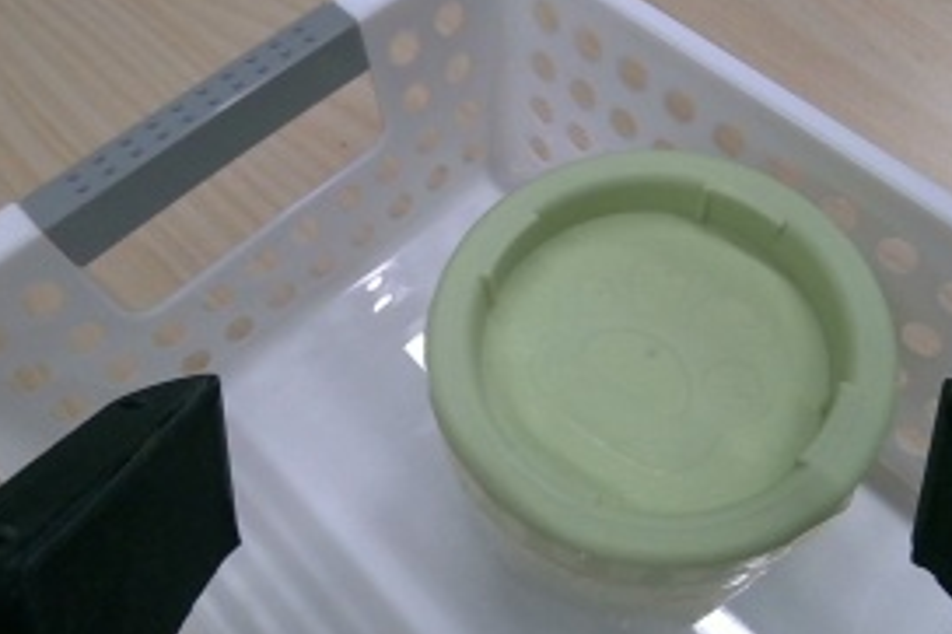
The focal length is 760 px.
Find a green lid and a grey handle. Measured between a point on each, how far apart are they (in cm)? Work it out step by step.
Green lid: at (663, 359), depth ≈ 13.7 cm
Grey handle: at (117, 187), depth ≈ 15.3 cm
Gap across the image ≈ 11.2 cm
Depth gap = 15.3 − 13.7 = 1.6 cm
Straight-line distance = √(gap across the image² + depth gap²) = √(11.2² + 1.6²) = 11.3 cm
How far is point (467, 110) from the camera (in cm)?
21.1
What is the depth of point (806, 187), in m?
0.16
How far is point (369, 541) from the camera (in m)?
0.19
